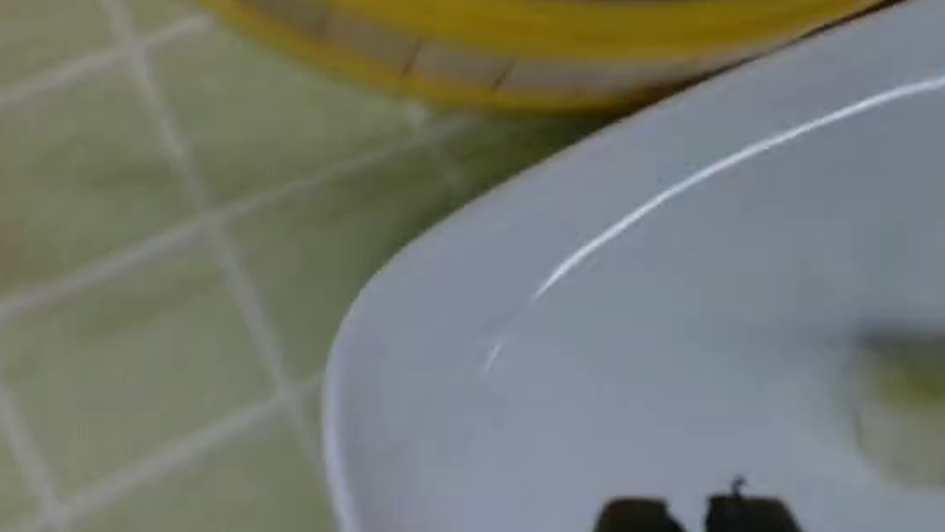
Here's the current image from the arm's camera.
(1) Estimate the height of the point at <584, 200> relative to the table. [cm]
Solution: It's 1.8 cm up.
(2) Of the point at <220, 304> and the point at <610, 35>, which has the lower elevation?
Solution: It's the point at <220, 304>.
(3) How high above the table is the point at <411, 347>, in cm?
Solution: Its height is 1.9 cm.
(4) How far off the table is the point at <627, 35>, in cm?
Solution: Its height is 6.5 cm.
